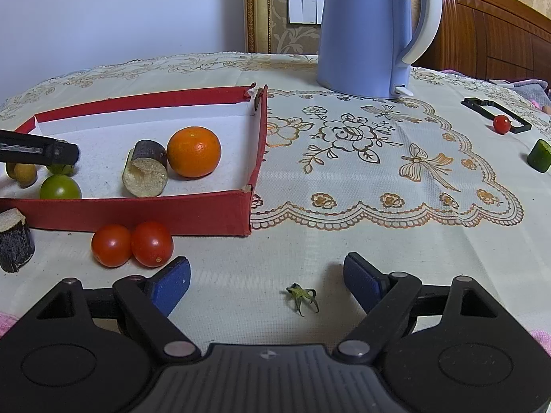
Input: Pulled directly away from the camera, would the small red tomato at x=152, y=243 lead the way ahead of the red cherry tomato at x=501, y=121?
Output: no
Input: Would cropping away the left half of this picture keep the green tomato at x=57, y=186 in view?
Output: no
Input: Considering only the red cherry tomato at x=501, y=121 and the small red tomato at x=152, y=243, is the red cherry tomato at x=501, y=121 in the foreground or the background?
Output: the background
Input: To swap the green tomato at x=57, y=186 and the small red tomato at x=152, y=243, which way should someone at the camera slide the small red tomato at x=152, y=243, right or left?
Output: left
